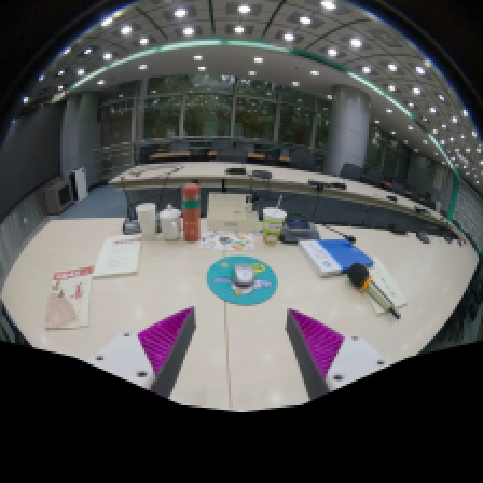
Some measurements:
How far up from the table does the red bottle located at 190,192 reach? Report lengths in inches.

8.6 inches

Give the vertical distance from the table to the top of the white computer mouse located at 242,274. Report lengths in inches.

1.4 inches

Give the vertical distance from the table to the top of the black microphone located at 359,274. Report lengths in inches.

2.7 inches

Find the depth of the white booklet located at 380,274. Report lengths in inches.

24.1 inches

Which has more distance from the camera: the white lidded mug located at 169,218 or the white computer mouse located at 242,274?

The white lidded mug

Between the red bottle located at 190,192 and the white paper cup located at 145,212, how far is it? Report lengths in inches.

7.6 inches

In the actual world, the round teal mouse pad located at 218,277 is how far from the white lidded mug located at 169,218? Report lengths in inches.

11.3 inches

